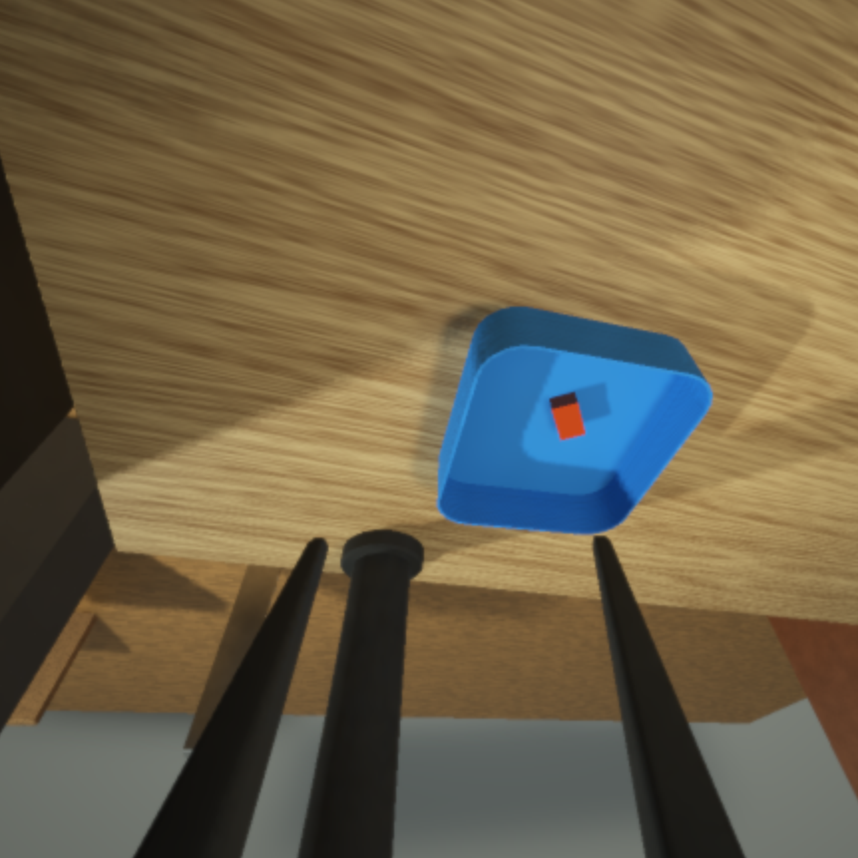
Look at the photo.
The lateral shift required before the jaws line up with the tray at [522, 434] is 0.033 m right.
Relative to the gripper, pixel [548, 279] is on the right.
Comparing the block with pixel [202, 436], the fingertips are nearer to the block.
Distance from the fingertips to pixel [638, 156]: 0.245 m.
